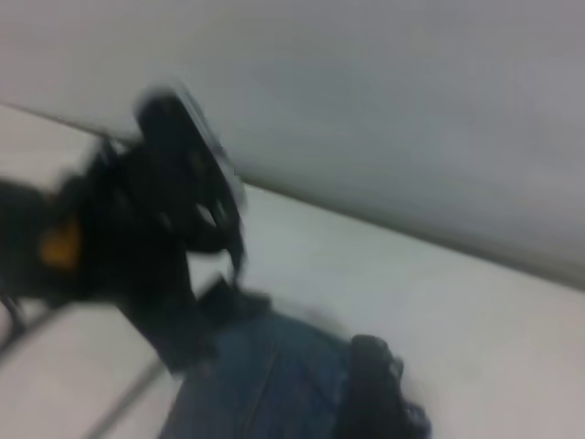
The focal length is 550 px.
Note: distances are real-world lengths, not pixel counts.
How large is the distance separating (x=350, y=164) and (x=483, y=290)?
0.23 meters

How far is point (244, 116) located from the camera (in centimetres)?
76.9

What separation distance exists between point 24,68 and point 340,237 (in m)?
0.60

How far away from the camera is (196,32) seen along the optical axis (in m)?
0.69

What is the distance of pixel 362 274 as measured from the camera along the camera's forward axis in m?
0.72

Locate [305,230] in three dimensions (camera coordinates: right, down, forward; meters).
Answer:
(0.026, 0.009, 0.770)

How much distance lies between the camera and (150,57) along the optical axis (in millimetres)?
760

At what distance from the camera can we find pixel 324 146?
0.75 m

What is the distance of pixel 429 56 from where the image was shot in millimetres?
568

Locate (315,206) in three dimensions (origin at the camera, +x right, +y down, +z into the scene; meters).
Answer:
(0.044, -0.028, 0.857)

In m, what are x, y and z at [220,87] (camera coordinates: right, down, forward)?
(-0.089, -0.183, 0.744)

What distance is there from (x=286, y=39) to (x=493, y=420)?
478mm

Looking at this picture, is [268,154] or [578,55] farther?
[268,154]

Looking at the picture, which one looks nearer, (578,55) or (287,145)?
(578,55)

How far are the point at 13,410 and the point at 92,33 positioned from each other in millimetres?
508

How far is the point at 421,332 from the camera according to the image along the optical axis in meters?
0.67

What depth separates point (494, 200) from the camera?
0.69 m

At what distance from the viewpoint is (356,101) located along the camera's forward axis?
2.153ft

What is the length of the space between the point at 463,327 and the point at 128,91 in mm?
582

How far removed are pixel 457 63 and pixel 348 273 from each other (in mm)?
293

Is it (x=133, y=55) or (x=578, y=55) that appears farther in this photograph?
(x=133, y=55)
